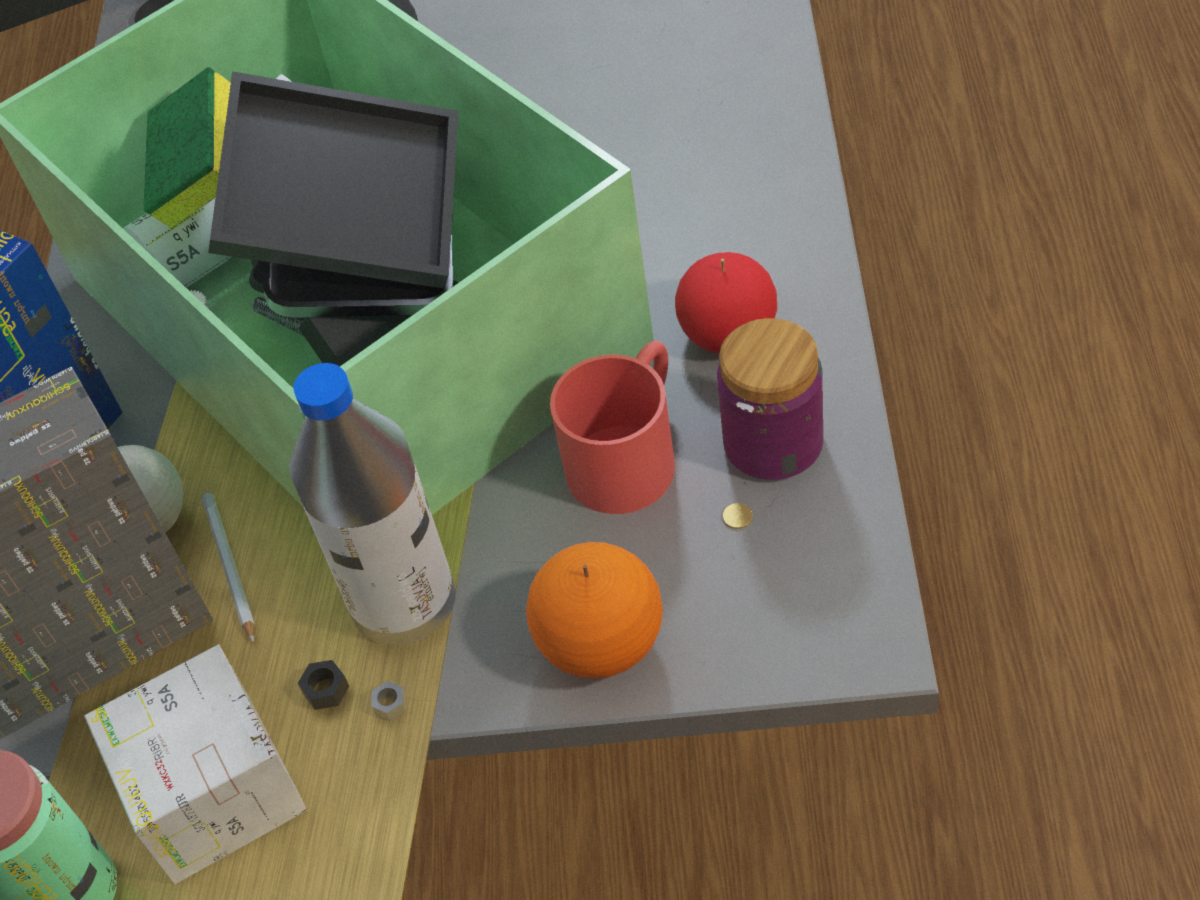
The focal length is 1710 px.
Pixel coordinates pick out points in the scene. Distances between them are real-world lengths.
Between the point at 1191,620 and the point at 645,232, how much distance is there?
91.6cm

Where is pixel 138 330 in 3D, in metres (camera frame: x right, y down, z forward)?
(-0.334, -0.087, 1.236)

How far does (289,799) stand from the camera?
3.270ft

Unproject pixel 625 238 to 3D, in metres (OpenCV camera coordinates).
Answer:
(0.017, -0.138, 1.110)

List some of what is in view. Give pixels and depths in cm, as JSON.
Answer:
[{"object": "nut", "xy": [318, 675], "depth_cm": 106.4}, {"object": "tray", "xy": [335, 181], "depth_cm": 111.3}]

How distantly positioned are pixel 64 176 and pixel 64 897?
1.544 feet

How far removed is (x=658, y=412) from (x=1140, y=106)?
1.53 meters

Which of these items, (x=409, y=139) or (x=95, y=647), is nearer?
(x=95, y=647)

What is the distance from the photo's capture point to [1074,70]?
7.923ft

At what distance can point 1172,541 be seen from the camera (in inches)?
75.85

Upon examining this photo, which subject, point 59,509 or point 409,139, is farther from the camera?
point 409,139

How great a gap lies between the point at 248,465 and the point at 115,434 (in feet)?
0.36

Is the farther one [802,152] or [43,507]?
[802,152]

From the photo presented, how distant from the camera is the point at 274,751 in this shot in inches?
37.97

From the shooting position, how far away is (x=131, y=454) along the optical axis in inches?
43.93

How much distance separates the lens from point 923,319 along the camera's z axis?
2167 mm

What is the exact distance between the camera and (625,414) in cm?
115.2

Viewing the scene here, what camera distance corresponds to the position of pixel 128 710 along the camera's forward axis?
986 mm
